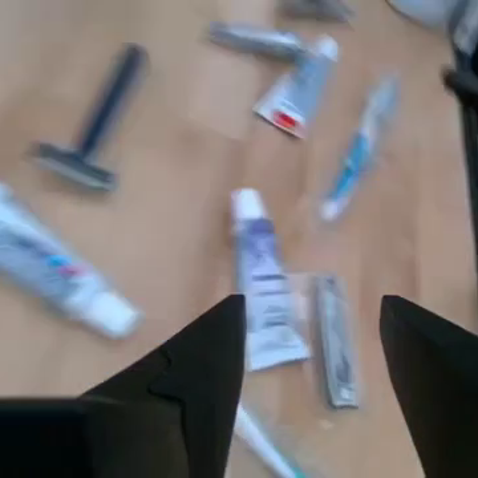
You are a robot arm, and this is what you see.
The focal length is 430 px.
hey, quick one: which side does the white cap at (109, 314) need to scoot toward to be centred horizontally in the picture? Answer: right
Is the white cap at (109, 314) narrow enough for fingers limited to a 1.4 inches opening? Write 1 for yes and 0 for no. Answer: 1
